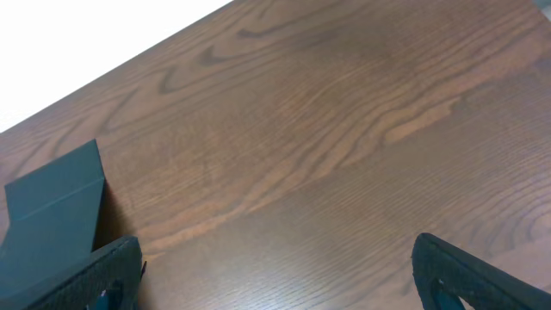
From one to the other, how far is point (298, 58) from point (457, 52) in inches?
9.03

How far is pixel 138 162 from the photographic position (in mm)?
467

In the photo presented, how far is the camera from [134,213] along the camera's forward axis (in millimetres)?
449

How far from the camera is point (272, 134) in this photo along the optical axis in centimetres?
42.8

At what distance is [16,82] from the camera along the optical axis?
0.48 m

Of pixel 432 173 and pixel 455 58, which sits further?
pixel 455 58

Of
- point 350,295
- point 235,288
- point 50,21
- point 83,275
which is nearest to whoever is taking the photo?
point 83,275

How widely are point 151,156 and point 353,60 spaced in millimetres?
358

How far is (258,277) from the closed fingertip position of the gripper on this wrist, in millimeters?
327

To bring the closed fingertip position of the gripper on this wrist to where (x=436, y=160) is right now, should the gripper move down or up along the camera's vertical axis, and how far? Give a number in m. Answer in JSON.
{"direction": "up", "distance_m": 0.025}

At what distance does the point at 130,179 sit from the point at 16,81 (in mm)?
270

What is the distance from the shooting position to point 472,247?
1.130 feet

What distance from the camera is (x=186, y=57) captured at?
0.49 m

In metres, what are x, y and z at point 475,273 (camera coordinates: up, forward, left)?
(-0.029, 0.066, -0.048)

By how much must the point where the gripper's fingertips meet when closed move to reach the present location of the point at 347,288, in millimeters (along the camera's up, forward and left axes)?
(-141, 269, -98)

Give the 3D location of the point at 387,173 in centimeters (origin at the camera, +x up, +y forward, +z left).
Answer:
(-2.7, 38.3, -15.8)

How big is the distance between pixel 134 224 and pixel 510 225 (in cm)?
52.5

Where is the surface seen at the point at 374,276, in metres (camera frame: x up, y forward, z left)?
(-0.160, 0.360, -0.132)

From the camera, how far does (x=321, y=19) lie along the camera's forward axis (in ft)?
1.48

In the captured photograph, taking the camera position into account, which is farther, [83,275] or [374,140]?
[374,140]

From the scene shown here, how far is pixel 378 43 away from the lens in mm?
423

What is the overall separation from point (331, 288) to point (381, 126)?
0.23 meters

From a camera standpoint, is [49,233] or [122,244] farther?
[49,233]

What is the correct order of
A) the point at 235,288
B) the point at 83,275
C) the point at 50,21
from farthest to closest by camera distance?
the point at 50,21 > the point at 235,288 > the point at 83,275

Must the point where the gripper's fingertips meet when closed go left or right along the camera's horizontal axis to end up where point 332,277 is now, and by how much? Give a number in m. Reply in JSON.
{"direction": "right", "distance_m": 0.080}

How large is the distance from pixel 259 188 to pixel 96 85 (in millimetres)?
373

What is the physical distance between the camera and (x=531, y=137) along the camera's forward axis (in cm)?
35.6
